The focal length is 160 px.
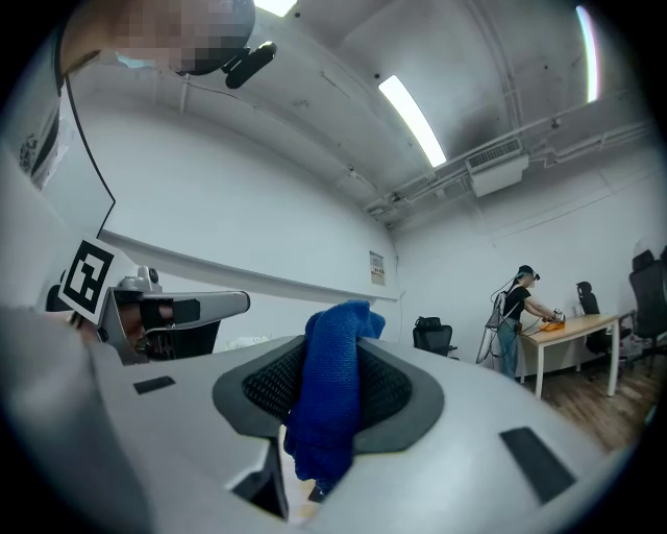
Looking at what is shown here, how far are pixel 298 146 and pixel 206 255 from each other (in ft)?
5.119

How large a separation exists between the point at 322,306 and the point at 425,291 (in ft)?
5.534

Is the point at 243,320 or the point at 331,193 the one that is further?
the point at 331,193

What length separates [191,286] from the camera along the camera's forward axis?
0.998 meters

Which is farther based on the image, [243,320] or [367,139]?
[367,139]

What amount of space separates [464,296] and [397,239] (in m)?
1.522

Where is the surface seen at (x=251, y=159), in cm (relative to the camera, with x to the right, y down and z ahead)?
(-89.6, -112.8, 144.3)

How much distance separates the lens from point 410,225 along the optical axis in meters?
2.691

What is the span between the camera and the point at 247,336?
1184mm

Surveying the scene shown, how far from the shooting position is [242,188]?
1.318 meters

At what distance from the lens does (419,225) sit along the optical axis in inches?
100.39

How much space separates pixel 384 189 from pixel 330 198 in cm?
94.2

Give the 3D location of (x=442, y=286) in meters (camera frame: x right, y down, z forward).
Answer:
(1.664, 0.381, 2.094)

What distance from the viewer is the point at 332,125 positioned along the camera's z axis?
1486 millimetres

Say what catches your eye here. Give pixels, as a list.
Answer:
- person (516,313)
- cloth (331,397)

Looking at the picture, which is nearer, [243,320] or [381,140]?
[243,320]

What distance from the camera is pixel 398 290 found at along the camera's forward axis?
260.7 centimetres

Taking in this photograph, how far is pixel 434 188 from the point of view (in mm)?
2008
